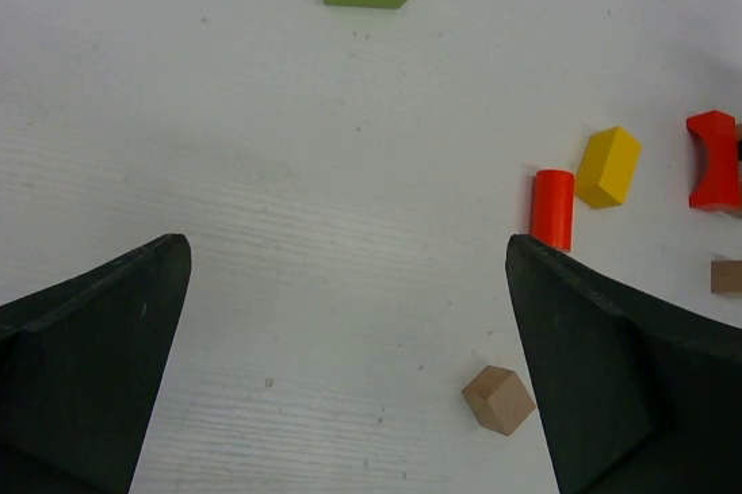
Estimate the width of the brown cube @ (500, 401): is it below 0.01 m?
[A] No
[B] Yes
Answer: A
Picture-wise, does getting the brown cube @ (500, 401) to the yellow block @ (611, 157) require moving it down or up?
[A] up
[B] down
Answer: A
Which 3D move takes the red cylinder @ (554, 184) to the yellow block @ (611, 157), stated as camera left/right, up/down and forward/back distances?
[A] right: 0.042 m / up: 0.018 m / forward: 0.015 m
[B] left: 0.042 m / up: 0.018 m / forward: 0.015 m
Answer: A
State which way the brown cube @ (500, 401) must move sideways for it to be horizontally centred in the photo.
[A] right
[B] left
Answer: B
